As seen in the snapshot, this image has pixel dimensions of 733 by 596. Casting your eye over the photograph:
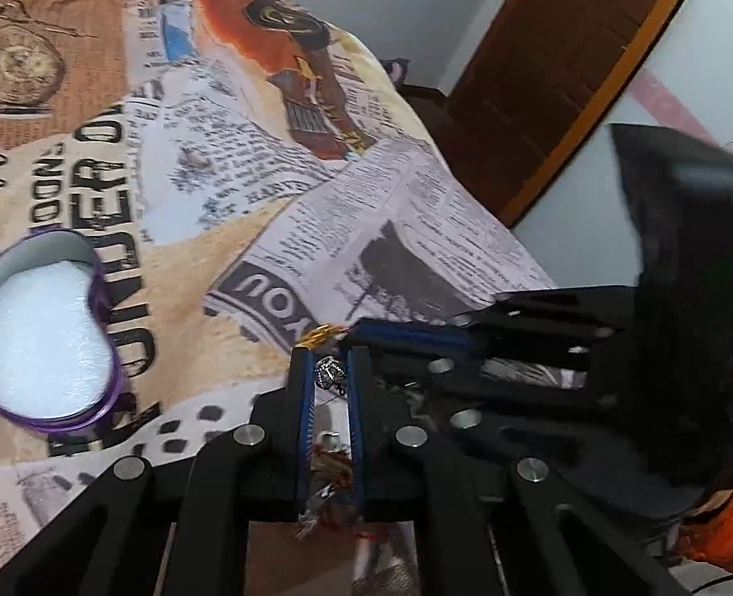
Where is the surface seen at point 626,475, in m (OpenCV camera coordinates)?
(0.072, 0.050, 0.082)

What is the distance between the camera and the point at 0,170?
0.197 meters

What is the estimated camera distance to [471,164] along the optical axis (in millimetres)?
1873

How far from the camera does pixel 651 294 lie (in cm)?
9.6

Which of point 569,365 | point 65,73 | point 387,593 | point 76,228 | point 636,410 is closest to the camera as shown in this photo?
point 636,410

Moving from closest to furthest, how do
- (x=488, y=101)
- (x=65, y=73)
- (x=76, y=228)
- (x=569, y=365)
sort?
(x=569, y=365), (x=76, y=228), (x=65, y=73), (x=488, y=101)

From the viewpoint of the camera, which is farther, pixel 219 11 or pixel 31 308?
pixel 219 11

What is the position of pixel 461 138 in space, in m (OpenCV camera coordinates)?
(0.534, -0.859, 1.975)

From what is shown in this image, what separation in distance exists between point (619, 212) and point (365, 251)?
1.087 meters

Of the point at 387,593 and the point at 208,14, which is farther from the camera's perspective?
the point at 208,14

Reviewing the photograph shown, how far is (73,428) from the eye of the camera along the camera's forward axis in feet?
0.395

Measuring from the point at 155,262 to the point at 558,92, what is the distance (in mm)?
1924

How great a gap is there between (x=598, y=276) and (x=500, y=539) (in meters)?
1.236

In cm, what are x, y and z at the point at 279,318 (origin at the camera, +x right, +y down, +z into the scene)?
(-4.1, 1.0, 18.2)

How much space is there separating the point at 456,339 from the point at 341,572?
0.335 ft

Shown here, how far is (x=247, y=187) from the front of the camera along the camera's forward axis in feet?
0.797

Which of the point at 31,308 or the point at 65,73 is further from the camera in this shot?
the point at 65,73

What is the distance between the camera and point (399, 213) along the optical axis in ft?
0.989

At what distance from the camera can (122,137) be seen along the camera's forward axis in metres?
0.234

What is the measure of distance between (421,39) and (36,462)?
6.959 feet

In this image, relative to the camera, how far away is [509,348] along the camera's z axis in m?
0.160

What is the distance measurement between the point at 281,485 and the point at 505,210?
141.2 cm

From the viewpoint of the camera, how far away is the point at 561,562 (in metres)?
0.048
